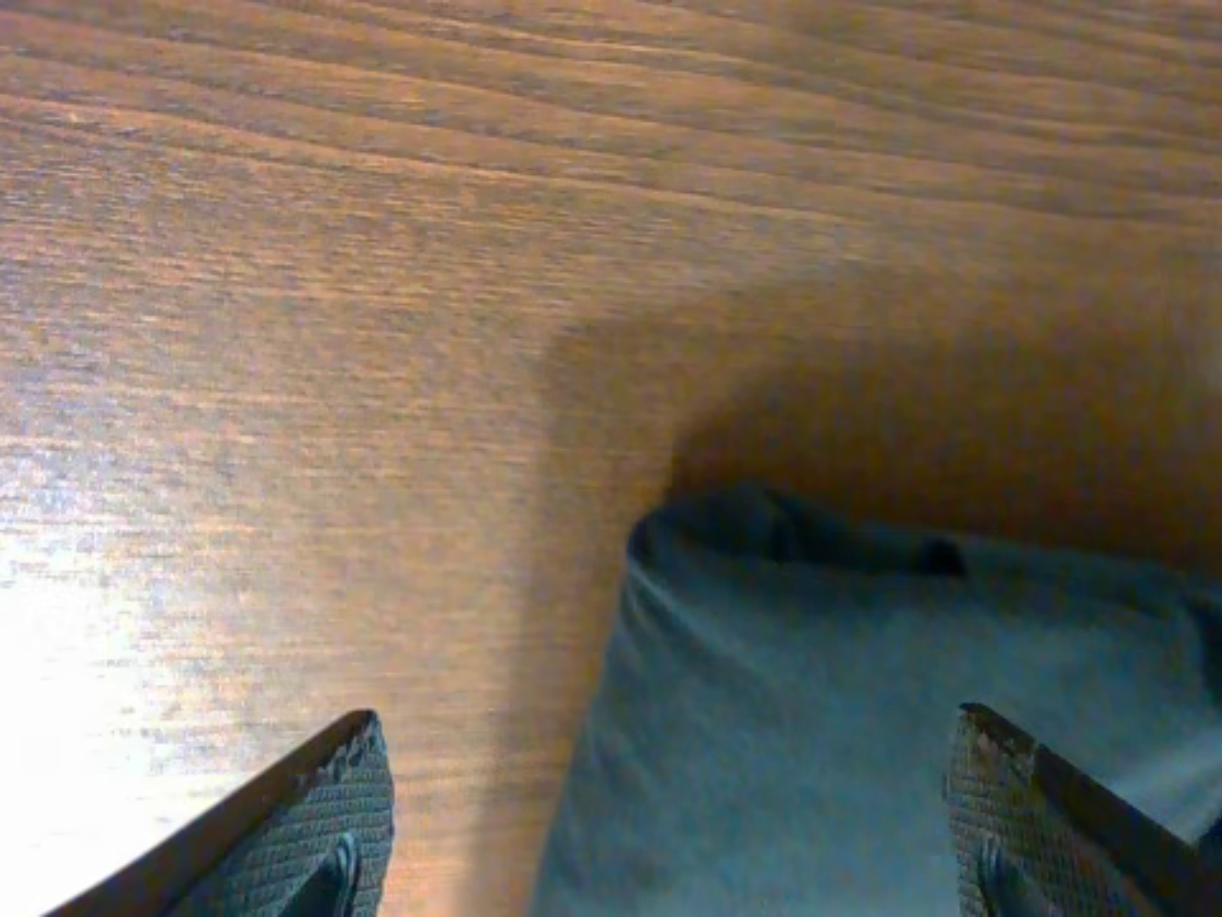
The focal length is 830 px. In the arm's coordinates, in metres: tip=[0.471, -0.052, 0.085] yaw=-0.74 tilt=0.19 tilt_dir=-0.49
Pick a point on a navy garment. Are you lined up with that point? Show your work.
Navy garment: pixel (810, 638)
Spot straight below the gripper: (593, 441)
Offset right in the picture: about 0.039 m
Offset up in the picture: about -0.029 m
Picture right, in the arm's axes = (cos(yaw), sin(yaw)) = (cos(-0.74), sin(-0.74)) = (0.738, -0.674)
Picture up, in the arm's axes = (-sin(yaw), cos(yaw)) = (0.674, 0.738)
Move = offset right * picture right + offset up * picture up = 0.039 * (0.738, -0.674) + (-0.029) * (0.674, 0.738) = (0.009, -0.048) m
New position = tip + move = (0.471, -0.052) + (0.009, -0.048) = (0.480, -0.100) m
Distance to move = sqrt(0.009^2 + (-0.048)^2) = 0.049 m
Lined up (within 0.02 m)? 0.049 >= 0.02, so no
